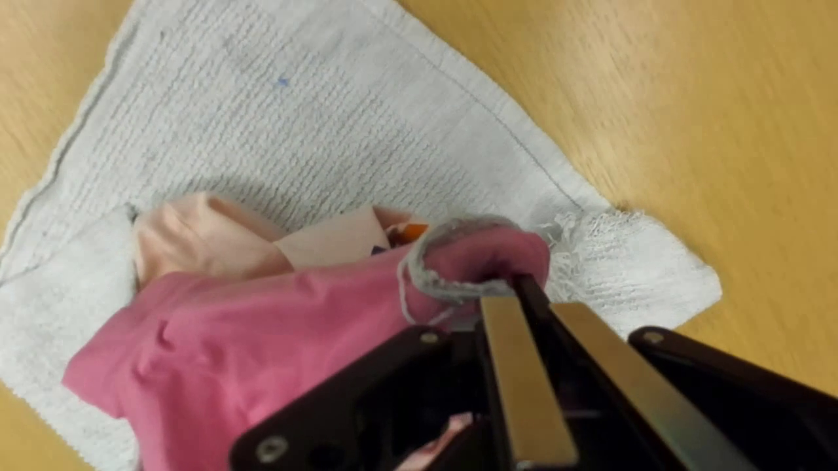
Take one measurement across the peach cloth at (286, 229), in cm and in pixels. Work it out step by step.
Physical size ≈ 14.9 cm
Edges: (136, 244), (413, 218)
Size in the image = sqrt((413 - 136)^2 + (244 - 218)^2) = 278 px
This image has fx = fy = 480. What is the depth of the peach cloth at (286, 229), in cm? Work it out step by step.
Depth = focal length * physical size / size in the image = 480 * 14.9 / 278 = 25.7 cm
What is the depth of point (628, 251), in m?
0.271
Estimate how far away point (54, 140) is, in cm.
27.4
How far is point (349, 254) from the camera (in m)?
0.238
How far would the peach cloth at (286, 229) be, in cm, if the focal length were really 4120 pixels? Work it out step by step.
Depth = focal length * physical size / size in the image = 4120 * 14.9 / 278 = 220.8 cm
